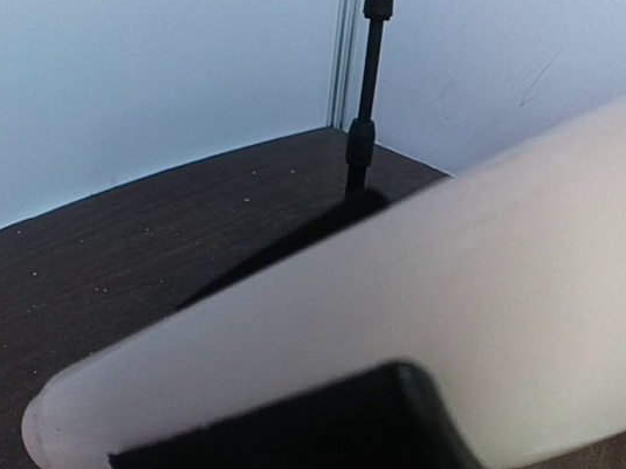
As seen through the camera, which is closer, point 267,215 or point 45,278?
point 45,278

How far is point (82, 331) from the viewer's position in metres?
0.30

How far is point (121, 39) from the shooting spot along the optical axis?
1.526 feet

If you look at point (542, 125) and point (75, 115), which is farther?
point (542, 125)

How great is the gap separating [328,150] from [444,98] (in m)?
0.23

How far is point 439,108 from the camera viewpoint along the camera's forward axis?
2.230 feet

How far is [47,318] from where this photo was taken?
30.8 cm

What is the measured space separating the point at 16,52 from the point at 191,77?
0.901 ft

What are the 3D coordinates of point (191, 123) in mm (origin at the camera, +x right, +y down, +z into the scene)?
(-200, -182, 611)

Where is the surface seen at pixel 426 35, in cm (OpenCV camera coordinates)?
(20.4, -36.9, 64.3)

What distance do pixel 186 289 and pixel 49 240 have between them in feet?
0.70

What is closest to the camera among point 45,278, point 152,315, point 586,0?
point 152,315

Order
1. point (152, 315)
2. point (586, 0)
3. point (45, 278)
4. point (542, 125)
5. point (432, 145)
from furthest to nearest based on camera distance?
point (432, 145), point (542, 125), point (586, 0), point (45, 278), point (152, 315)

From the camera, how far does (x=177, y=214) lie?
0.47 metres

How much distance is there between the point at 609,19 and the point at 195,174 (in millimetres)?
670

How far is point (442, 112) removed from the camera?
2.225 ft

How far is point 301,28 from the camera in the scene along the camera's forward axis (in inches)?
26.69

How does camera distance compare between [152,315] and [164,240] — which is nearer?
[152,315]

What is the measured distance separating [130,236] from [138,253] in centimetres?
3.6

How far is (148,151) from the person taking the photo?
57.5 centimetres

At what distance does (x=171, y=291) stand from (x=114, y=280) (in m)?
0.07

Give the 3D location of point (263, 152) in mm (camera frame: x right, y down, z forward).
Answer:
(-84, -139, 660)

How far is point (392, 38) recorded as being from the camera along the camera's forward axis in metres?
0.69
